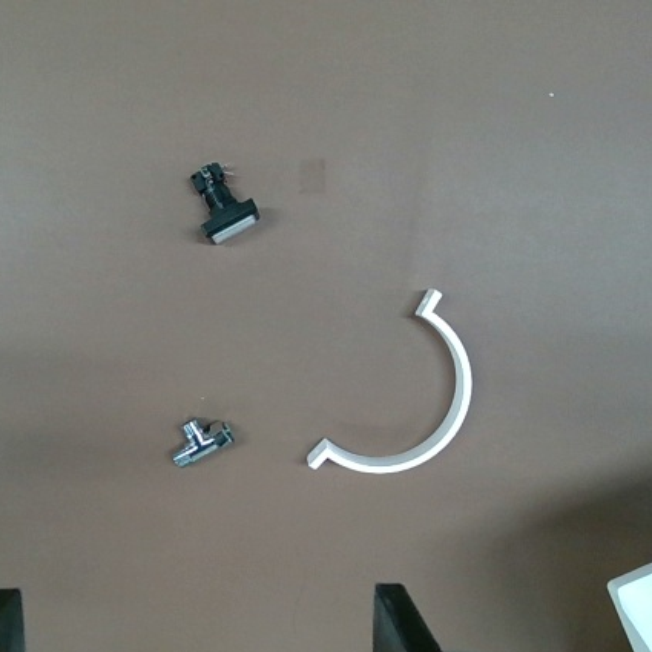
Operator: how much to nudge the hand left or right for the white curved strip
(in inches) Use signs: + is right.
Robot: 6.0
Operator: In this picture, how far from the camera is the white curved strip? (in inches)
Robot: 21.7
